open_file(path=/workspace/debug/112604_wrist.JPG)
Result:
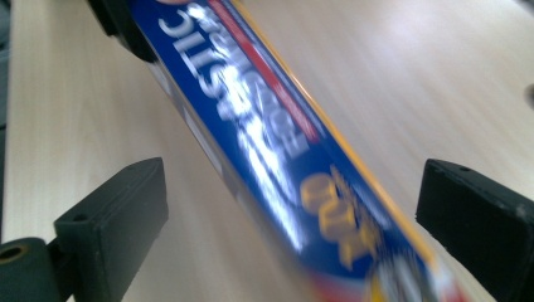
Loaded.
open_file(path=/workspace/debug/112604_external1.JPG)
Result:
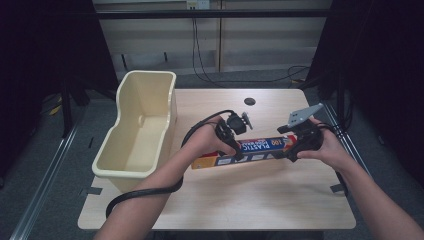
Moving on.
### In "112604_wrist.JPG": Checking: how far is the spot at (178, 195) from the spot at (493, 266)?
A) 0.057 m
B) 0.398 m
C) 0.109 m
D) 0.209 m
D

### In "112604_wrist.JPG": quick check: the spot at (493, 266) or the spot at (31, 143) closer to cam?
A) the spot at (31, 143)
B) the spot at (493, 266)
B

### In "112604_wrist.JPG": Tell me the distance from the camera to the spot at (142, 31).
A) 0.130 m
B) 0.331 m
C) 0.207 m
A

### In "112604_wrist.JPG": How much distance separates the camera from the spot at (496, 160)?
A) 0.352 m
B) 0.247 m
B

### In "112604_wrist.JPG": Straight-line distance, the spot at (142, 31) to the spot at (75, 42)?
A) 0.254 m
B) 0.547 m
A

